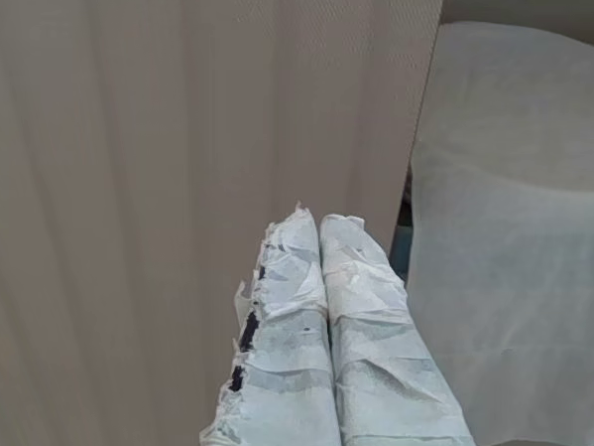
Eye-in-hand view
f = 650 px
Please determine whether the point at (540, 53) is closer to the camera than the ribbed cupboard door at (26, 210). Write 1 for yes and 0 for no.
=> 0
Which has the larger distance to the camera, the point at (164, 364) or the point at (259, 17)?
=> point at (164, 364)
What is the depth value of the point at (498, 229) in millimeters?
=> 441
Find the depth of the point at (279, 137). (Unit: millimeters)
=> 349
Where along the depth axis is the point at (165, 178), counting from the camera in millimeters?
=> 361
